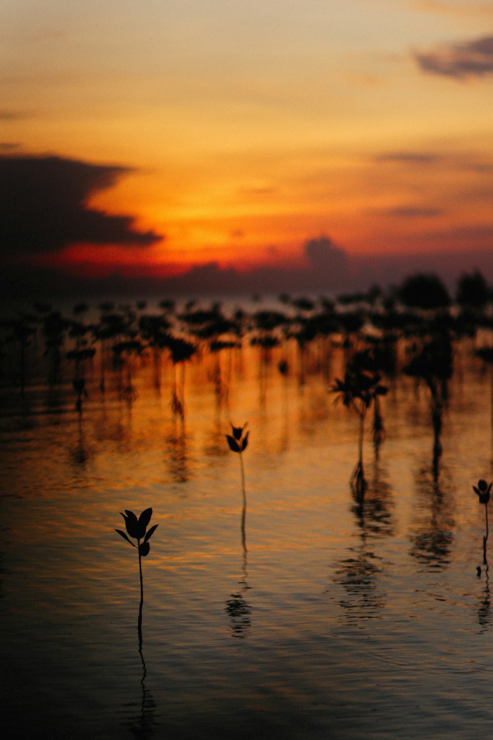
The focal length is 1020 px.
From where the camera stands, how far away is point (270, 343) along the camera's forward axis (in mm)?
59745

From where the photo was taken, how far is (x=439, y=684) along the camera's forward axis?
38.9 feet

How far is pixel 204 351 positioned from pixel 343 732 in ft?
225

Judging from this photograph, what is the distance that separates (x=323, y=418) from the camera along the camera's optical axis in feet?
124

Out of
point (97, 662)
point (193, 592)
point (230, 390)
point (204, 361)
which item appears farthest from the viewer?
point (204, 361)

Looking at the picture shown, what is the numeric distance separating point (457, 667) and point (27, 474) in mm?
15751

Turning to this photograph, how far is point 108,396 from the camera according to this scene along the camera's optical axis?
4568 centimetres

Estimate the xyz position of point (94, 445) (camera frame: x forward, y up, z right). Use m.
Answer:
(30.99, -2.29, -4.62)

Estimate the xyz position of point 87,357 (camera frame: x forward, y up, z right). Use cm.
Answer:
(4590, 55, -719)

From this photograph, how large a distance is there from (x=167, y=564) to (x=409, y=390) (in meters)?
33.4

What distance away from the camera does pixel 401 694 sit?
11557 millimetres

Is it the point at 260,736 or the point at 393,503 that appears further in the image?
the point at 393,503

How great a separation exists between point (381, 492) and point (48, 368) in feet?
127

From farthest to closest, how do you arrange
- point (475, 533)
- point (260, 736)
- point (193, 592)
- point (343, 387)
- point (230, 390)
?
point (230, 390) > point (343, 387) > point (475, 533) > point (193, 592) > point (260, 736)

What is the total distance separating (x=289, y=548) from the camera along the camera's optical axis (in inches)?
728

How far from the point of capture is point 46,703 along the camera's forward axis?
11.3 meters

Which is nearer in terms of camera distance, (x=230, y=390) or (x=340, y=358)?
(x=230, y=390)

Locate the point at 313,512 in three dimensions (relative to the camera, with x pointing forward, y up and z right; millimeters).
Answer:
(21721, -3027, 1420)

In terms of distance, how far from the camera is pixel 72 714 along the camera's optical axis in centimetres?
1102

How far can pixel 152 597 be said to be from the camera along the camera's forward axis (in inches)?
605

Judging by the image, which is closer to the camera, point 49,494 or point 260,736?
point 260,736

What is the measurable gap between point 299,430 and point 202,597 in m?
19.4

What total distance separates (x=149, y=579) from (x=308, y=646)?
3.99m
